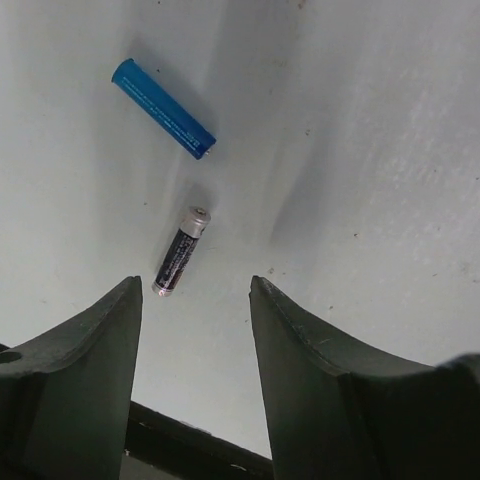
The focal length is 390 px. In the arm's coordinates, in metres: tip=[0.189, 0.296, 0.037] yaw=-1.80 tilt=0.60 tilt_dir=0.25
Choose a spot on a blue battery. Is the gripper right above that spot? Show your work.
Blue battery: pixel (135, 82)
Going straight down, the gripper lands at: (210, 264)
Offset right in the image ≈ -0.024 m
Offset up in the image ≈ 0.072 m
Image right, in the arm's axes = (cos(yaw), sin(yaw)) = (cos(-1.80), sin(-1.80)) = (-0.227, -0.974)
Image up, in the arm's axes = (-sin(yaw), cos(yaw)) = (0.974, -0.227)
Move = offset right × image right + offset up × image up = -0.024 × (-0.227, -0.974) + 0.072 × (0.974, -0.227) = (0.076, 0.007) m
Target = tip + move = (0.189, 0.296) + (0.076, 0.007) = (0.265, 0.303) m
Length of the move = √(0.076² + 0.007²) = 0.076 m
Lined up (within 0.02 m)? 0.076 ≥ 0.02, so no
